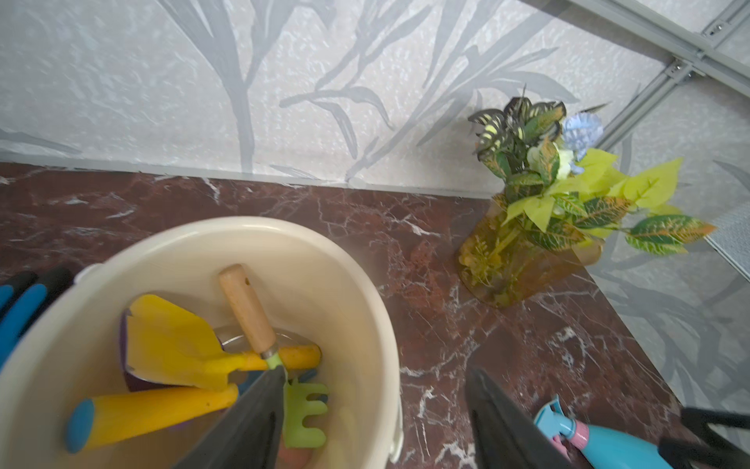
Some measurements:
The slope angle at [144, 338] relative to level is 53°.
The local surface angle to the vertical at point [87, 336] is 9°.
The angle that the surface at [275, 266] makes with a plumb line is 4°.
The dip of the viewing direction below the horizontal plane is 48°.
